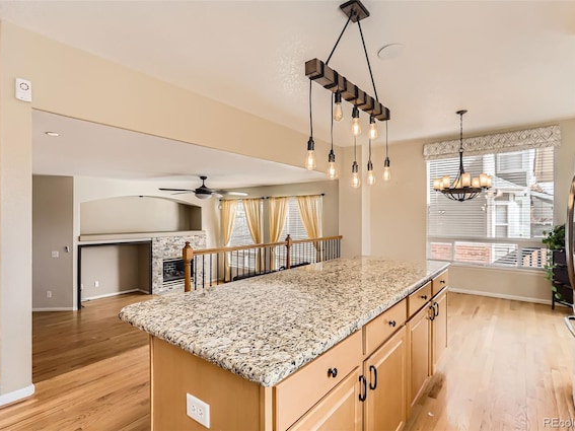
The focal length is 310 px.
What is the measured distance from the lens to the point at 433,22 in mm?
2179

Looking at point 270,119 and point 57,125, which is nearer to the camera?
point 57,125

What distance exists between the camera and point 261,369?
924mm

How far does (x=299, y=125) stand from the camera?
14.8 feet

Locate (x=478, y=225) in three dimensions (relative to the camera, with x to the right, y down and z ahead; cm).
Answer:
(321, 17, 534)

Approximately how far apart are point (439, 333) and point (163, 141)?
10.4ft

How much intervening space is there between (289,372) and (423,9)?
227 centimetres

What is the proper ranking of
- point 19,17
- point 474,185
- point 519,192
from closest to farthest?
1. point 19,17
2. point 474,185
3. point 519,192

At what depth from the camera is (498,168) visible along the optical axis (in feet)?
16.9

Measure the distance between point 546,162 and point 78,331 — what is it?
727 centimetres

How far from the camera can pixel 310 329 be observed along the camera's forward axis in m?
1.24

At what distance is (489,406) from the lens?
2.37 m

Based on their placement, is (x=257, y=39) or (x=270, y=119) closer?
(x=257, y=39)

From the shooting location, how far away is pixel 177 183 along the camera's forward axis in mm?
7275

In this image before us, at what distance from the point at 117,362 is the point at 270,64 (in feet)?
10.6

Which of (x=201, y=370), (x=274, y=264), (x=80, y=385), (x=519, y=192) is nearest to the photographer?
(x=201, y=370)

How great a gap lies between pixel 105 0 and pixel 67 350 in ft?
12.0

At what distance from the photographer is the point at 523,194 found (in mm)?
4927

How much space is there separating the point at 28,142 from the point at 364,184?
502cm

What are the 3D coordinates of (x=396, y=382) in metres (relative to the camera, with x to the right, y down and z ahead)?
(0.62, 0.95, 1.80)

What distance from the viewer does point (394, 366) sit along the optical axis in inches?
70.0

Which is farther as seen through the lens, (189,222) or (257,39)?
(189,222)

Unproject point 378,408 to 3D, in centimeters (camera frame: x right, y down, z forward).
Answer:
(46, 98, 160)
